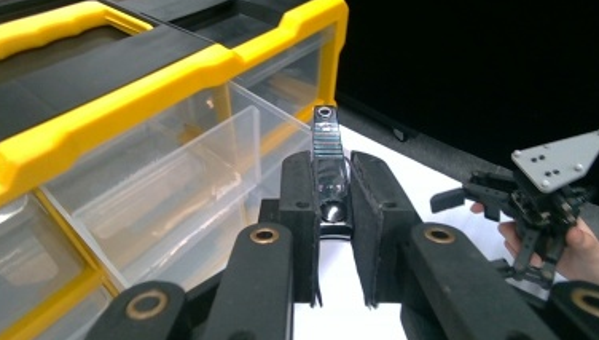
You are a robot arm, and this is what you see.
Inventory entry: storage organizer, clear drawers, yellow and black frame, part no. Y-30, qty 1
<question>what is distance between the point at (78, 31) and the spot at (164, 185)
[millimeters] Roughly is fine.</question>
<answer>157 millimeters</answer>
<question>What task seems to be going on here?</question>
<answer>You seem to be holding a small shiny metal item, perhaps nail clippers, next to a clear organizer with yellow trim, possibly to put it away.</answer>
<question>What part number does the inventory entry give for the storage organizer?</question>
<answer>The part number given for the storage organizer is Y-30.</answer>
<question>Which object, the spot at (164, 185) or the point at (467, 308), has more distance to the camera?</question>
<answer>the spot at (164, 185)</answer>
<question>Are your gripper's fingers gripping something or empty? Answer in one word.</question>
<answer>Gripping</answer>
<question>What is the depth value of the point at (368, 8), in millimeters? Roughly is fine.</question>
<answer>1329 millimeters</answer>
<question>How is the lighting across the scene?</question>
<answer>Bright on the white surface, very dark in the background</answer>
<question>the point at (301, 16) vs the point at (301, 118), which is further away</question>
<answer>the point at (301, 118)</answer>
